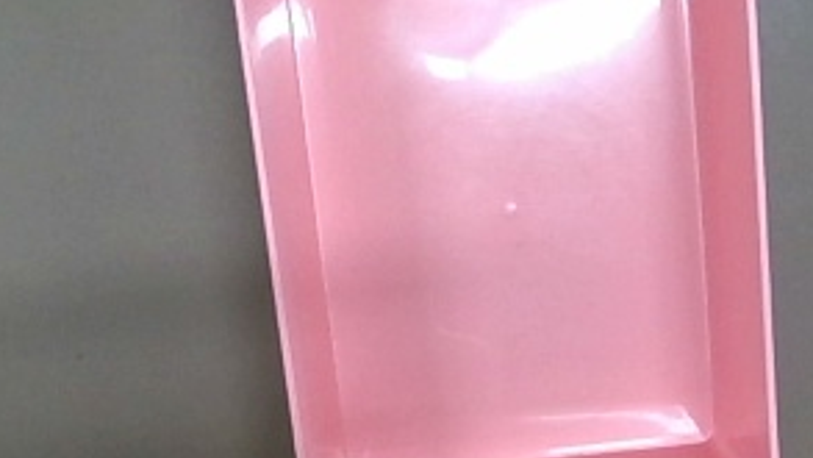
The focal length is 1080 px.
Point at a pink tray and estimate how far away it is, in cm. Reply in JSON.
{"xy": [506, 98], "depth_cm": 59.7}
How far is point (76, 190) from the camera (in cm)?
60.5
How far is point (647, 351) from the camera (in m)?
0.625
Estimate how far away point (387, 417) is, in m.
0.632
